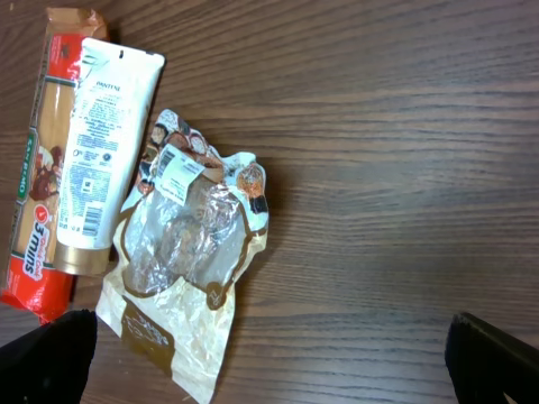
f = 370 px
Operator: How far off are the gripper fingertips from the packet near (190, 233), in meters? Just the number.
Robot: 0.210
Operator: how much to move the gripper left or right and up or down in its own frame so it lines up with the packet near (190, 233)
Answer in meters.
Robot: left by 0.064, down by 0.076
